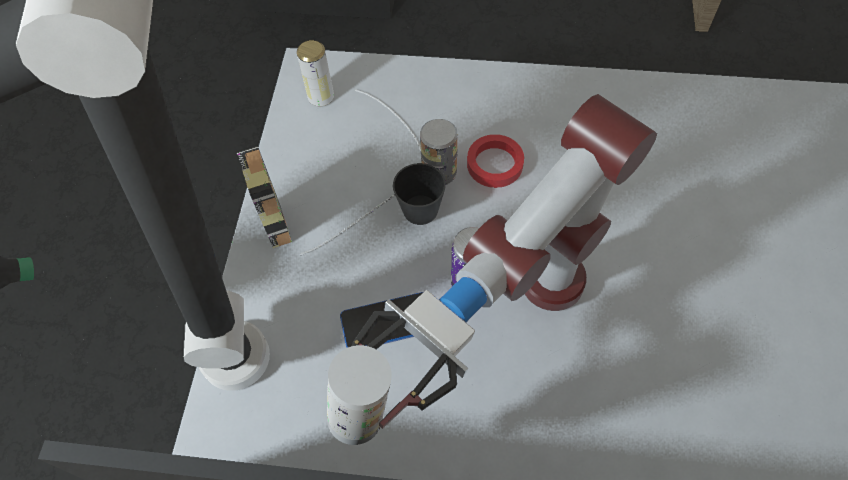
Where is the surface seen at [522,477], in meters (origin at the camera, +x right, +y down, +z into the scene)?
(0.147, 0.354, 1.053)

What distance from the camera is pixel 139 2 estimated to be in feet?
1.72

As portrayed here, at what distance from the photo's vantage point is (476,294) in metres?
0.91

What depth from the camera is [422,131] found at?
1.23 m

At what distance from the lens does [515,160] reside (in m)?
1.33

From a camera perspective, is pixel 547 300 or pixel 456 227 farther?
pixel 456 227

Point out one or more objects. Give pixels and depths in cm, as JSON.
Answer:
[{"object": "can", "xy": [315, 73], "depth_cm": 133.2}]

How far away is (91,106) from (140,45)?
0.10m

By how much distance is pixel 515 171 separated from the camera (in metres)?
1.30

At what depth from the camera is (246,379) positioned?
1.11m

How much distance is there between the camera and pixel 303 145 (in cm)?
137.0

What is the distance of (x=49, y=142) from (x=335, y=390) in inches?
79.12

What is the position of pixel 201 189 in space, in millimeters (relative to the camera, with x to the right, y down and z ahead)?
(-697, -158, 2210)

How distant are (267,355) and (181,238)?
418 mm

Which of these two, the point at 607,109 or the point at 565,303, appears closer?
the point at 607,109

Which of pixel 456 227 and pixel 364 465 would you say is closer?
pixel 364 465

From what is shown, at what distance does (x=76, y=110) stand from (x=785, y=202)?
2.17 m

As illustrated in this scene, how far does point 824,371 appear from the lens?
1121 mm
